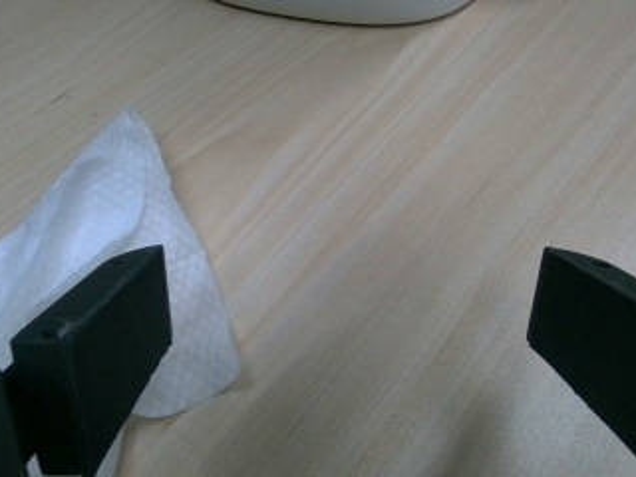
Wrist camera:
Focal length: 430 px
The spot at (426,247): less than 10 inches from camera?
Yes.
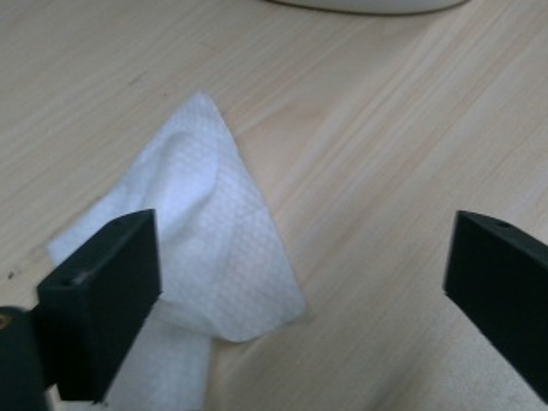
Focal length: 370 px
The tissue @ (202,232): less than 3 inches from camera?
No.
